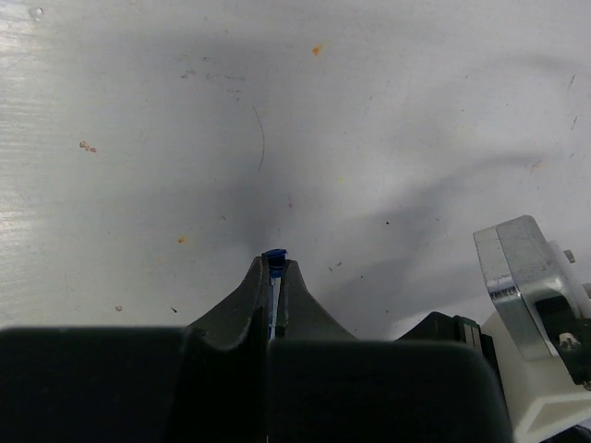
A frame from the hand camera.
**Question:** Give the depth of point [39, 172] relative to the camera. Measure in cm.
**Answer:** 13.6 centimetres.

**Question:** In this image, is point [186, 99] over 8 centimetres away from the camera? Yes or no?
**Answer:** Yes

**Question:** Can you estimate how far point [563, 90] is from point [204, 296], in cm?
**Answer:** Somewhere around 28.8 centimetres.

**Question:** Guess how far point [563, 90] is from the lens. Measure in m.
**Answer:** Estimated at 0.261 metres.

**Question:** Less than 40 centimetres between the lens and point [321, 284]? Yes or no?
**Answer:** Yes

